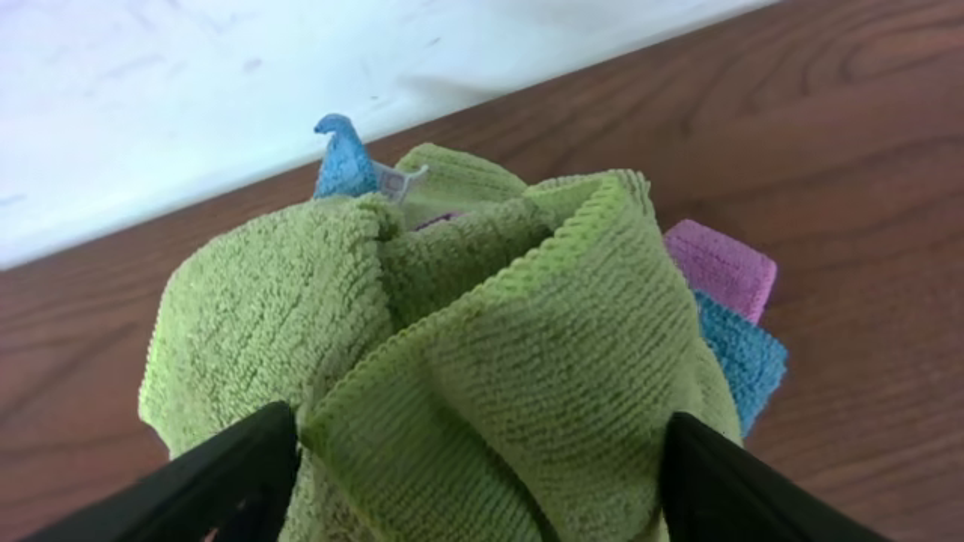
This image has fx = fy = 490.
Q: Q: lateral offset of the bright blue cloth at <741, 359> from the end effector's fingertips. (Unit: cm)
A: right by 7.1 centimetres
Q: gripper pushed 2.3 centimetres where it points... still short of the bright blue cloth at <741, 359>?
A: yes
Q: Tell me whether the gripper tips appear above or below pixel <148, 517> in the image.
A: above
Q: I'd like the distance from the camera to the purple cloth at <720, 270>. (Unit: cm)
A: 18.6 centimetres
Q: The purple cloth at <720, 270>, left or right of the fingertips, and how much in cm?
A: right by 9.2 centimetres
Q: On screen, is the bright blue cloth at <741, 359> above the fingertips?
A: yes
